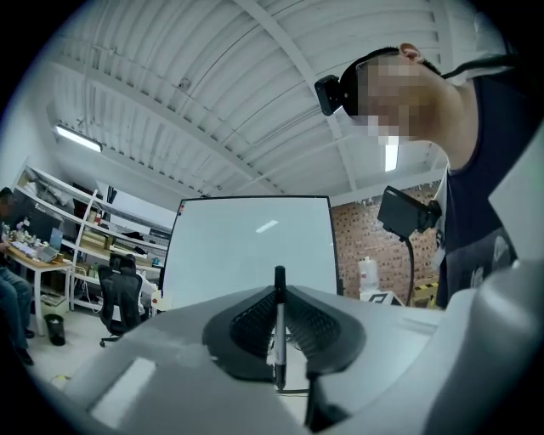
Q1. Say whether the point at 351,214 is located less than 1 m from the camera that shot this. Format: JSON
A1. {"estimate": false}

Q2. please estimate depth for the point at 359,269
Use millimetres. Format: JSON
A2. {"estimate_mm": 1599}

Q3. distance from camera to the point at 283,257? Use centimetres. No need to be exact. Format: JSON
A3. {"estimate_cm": 72}

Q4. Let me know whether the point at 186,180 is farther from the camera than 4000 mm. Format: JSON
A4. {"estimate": false}

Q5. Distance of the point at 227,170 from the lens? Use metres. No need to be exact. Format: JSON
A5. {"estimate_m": 2.15}

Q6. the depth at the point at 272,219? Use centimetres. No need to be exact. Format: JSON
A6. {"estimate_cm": 82}

